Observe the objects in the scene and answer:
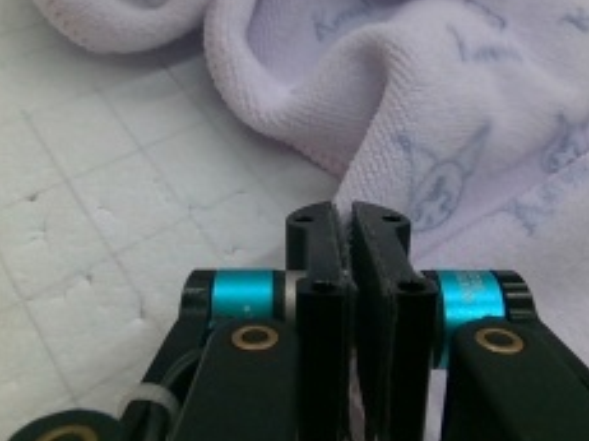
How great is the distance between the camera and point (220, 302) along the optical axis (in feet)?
0.26

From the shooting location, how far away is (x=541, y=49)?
0.17m

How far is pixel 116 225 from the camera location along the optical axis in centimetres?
12.5

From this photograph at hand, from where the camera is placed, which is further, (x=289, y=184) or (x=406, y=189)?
(x=289, y=184)

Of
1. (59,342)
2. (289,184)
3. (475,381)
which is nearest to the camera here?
(475,381)

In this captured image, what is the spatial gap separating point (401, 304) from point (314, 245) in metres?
0.02

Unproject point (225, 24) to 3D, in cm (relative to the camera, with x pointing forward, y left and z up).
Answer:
(13.3, 1.7, 4.7)

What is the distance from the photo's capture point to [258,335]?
0.07 meters

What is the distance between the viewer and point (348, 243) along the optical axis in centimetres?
9.9

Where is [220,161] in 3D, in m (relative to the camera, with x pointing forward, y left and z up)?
(0.140, 0.019, 0.015)

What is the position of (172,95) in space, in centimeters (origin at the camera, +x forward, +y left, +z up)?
(15.0, 3.3, 3.4)

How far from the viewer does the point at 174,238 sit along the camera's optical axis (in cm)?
12.5

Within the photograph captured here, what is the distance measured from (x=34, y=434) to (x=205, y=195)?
8.3cm

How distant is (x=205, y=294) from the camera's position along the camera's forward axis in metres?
0.08

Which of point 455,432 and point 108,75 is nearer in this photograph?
point 455,432

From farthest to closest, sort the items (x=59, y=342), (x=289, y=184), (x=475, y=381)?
(x=289, y=184) > (x=59, y=342) > (x=475, y=381)

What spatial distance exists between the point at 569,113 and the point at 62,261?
134mm

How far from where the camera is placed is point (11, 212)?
12.3 centimetres

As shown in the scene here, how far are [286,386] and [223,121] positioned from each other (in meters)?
0.10

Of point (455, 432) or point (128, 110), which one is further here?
point (128, 110)

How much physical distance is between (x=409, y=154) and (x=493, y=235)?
3.1cm

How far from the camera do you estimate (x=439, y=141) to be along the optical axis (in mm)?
114
